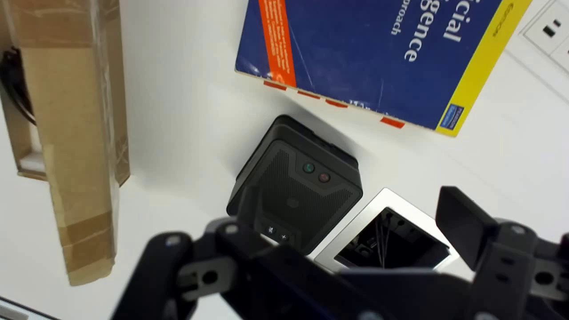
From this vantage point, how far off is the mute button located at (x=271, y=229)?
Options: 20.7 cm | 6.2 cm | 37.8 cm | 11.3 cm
37.8 cm
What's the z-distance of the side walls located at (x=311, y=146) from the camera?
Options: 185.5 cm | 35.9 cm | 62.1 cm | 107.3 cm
35.9 cm
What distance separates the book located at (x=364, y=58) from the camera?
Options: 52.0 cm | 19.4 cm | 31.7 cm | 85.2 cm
31.7 cm
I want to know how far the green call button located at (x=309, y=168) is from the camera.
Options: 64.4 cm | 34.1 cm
34.1 cm
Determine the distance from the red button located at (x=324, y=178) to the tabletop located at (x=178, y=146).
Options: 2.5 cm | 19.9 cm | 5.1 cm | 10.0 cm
19.9 cm
